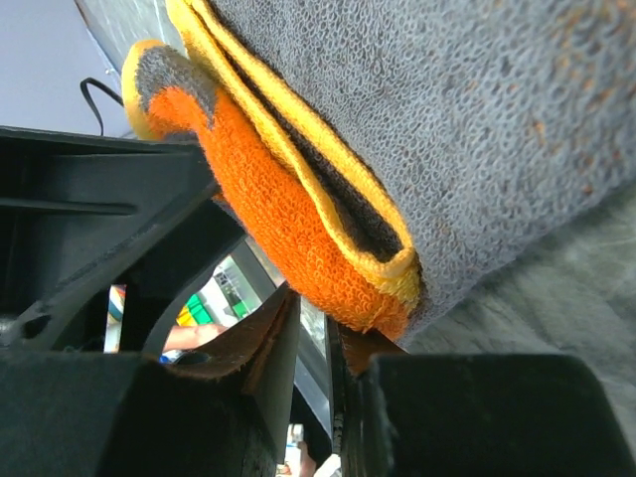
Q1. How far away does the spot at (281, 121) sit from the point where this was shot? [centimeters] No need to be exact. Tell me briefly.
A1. The distance between the lens and the spot at (281, 121) is 11 cm.

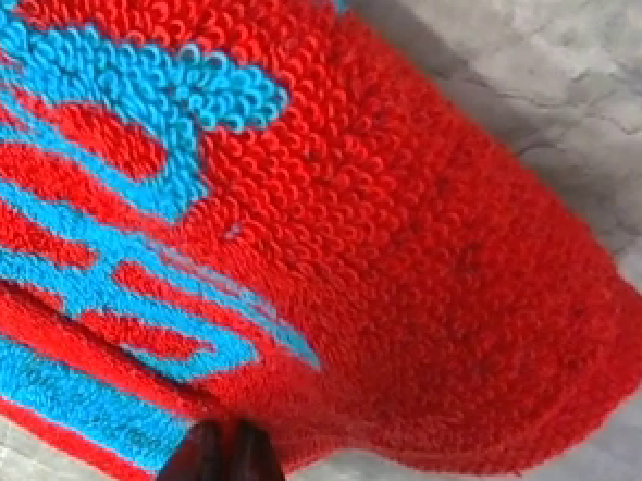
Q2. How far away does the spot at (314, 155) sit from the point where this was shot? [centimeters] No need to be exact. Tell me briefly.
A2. The distance between the lens and the spot at (314, 155) is 9 cm.

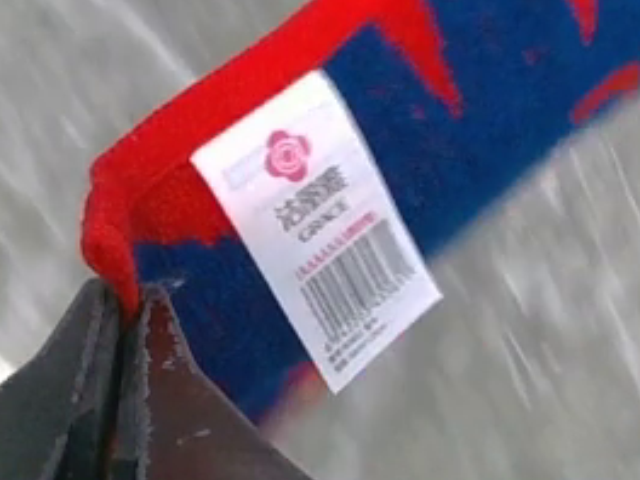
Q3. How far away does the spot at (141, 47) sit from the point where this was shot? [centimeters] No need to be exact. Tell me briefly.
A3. The distance between the lens and the spot at (141, 47) is 41 cm.

